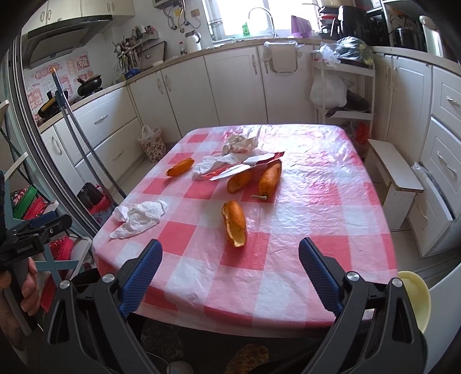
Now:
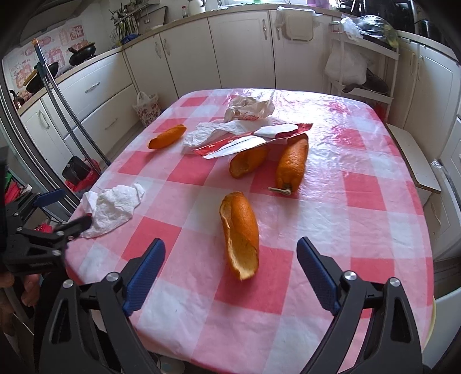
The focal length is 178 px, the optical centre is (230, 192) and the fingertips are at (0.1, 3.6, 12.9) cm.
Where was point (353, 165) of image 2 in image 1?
[317, 177]
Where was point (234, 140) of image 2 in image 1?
[229, 168]
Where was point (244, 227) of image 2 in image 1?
[236, 217]
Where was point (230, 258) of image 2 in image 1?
[229, 236]
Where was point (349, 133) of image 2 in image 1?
[318, 154]
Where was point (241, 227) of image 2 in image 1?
[235, 218]
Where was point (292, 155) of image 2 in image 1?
[268, 175]
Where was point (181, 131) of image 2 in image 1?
[191, 163]
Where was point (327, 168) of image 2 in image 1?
[296, 182]
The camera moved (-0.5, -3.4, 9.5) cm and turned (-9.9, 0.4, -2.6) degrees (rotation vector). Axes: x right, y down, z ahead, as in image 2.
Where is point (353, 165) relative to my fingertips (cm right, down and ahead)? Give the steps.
Match in image 1: (317, 177)
Lens distortion: too large to triangulate
Depth ≈ 19.1 cm
Right of the camera ≈ 16.2 cm
Down from the camera ≈ -3.6 cm
From the fingertips = (right, down, depth) − fingertips = (16.2, -3.6, 19.1) − (0.1, 3.6, 12.9) = (16.1, -7.2, 6.2) cm
Between the fingers? no
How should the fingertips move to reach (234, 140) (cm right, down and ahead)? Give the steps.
Match in image 1: (229, 168)
Lens distortion: small
Without the rotation = (229, 168) rotated by (9.9, -0.4, 2.6) degrees = (230, 136)
Shift in x = 230 − 234 = -4 px, too small to triangulate
Depth ≈ 20.6 cm
Right of the camera ≈ 0.5 cm
Down from the camera ≈ -6.2 cm
From the fingertips = (right, down, depth) − fingertips = (0.5, -6.2, 20.6) − (0.1, 3.6, 12.9) = (0.4, -9.8, 7.7) cm
Between the fingers? no
